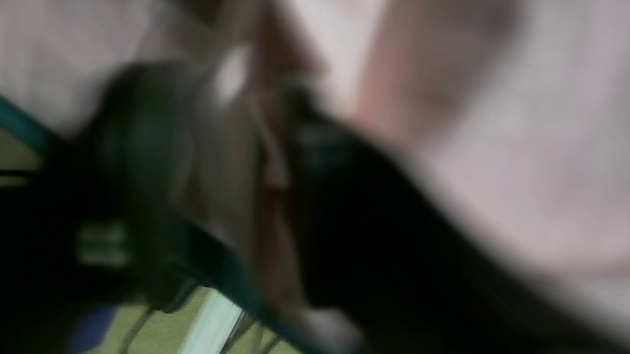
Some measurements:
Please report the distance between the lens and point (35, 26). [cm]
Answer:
About 19.1 cm
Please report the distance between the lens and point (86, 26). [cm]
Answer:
About 18.6 cm
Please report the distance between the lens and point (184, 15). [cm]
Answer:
About 17.7 cm
